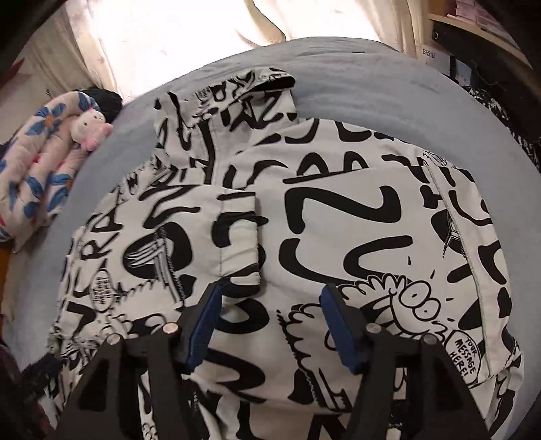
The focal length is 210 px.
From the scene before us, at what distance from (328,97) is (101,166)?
2.039ft

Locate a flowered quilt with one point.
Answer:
[37, 169]

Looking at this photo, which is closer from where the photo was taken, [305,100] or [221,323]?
[221,323]

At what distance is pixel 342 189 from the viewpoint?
0.621ft

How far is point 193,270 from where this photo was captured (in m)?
0.157

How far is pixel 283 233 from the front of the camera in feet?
0.587

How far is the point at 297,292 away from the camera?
0.485ft

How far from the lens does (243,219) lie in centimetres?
18.0

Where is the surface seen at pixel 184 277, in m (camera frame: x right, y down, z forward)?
(-0.070, 0.035, 0.155)

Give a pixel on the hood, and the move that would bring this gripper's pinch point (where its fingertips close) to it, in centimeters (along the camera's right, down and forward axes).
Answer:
[237, 102], offset (-5.4, -24.1, 14.2)

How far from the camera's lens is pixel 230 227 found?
0.575ft

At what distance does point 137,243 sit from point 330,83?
1.440 ft

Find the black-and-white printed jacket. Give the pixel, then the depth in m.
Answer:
[338,217], 0.175 m

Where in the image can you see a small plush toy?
(90, 130)

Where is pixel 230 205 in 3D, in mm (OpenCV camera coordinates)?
(-39, -28, 195)

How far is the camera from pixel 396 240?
0.151 meters

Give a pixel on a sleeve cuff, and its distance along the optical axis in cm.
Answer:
(238, 237), 16.8 cm

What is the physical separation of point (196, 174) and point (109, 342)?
0.243 m

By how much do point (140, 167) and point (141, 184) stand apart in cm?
5.7

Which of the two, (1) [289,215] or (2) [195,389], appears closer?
(2) [195,389]

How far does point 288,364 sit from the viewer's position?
11.8 centimetres

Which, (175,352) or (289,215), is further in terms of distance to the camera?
(289,215)
